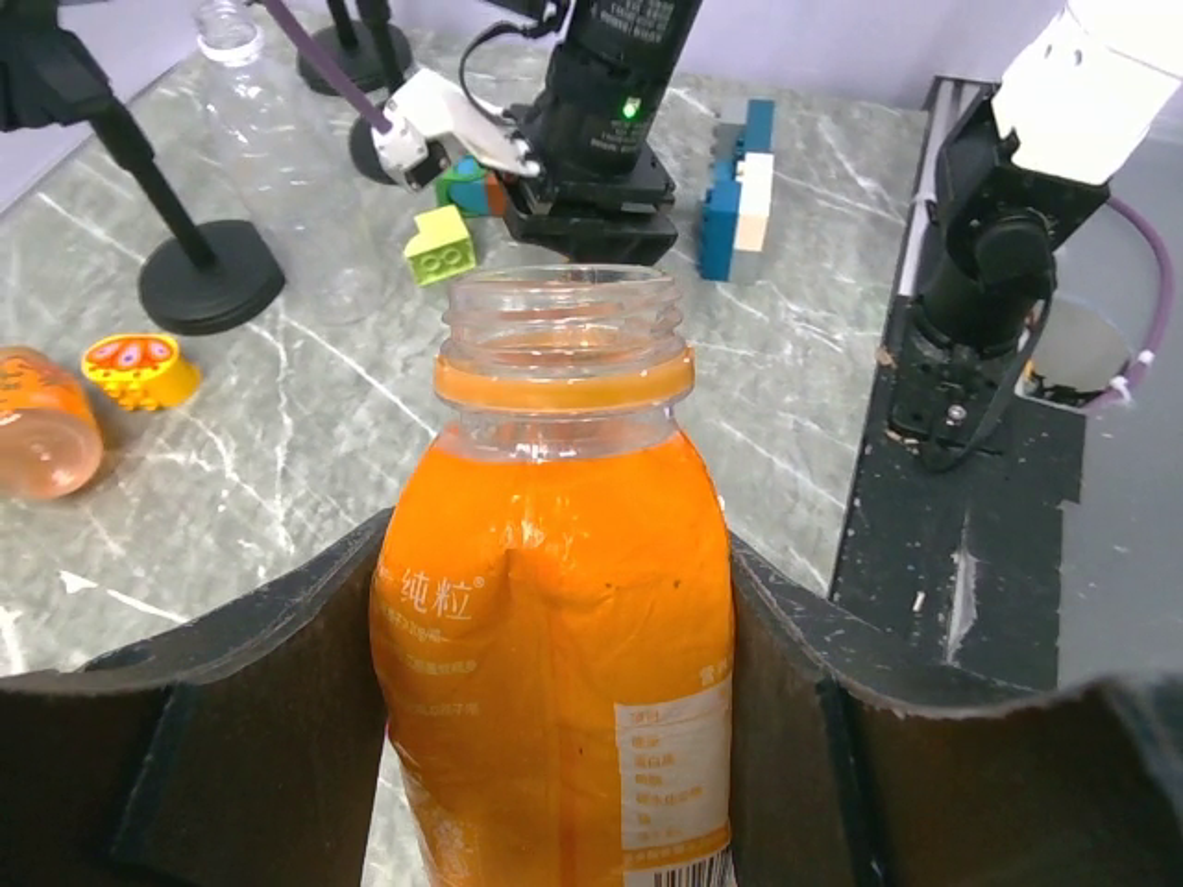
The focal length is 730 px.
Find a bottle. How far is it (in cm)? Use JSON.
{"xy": [551, 623], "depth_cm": 9.7}
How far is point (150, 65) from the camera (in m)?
0.714
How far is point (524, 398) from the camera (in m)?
0.097
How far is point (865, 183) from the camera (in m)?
0.575
